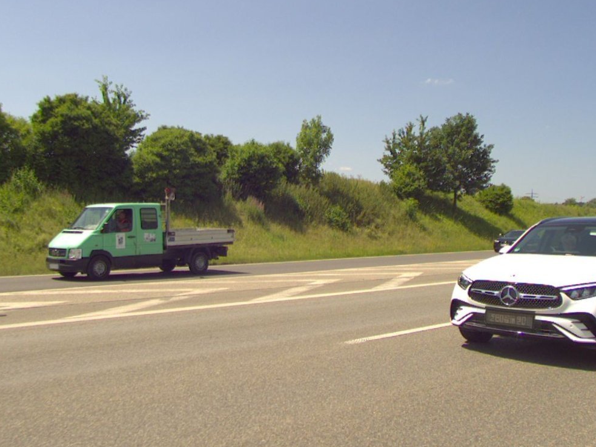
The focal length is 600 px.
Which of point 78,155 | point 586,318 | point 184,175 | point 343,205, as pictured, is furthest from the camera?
point 343,205

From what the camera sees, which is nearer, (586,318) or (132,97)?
(586,318)

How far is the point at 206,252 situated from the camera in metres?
18.8

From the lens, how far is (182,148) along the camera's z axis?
101 ft

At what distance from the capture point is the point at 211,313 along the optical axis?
1007 centimetres

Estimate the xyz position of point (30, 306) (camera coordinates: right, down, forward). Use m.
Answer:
(-4.72, 1.41, 10.27)

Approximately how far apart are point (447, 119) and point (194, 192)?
1123 inches

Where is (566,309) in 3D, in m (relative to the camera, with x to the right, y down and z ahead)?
(2.93, 0.91, 6.87)

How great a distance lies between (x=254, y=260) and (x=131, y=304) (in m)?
14.6

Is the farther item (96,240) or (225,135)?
(225,135)

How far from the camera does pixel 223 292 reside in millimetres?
13005

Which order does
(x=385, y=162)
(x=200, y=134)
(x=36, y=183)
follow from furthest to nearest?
(x=385, y=162)
(x=200, y=134)
(x=36, y=183)

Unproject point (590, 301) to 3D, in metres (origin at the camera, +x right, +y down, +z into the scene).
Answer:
(3.17, 0.82, 6.82)

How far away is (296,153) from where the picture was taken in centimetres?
3995

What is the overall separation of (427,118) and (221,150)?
2311 centimetres

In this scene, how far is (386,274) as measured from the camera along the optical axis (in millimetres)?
19006

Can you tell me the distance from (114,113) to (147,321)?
25.3 m

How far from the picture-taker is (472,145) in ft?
172

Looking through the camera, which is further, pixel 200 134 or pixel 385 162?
pixel 385 162

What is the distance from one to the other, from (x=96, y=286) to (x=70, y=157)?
1627cm

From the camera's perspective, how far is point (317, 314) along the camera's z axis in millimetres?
9954

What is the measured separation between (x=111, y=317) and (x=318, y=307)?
3647mm

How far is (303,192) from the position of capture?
37.6 m
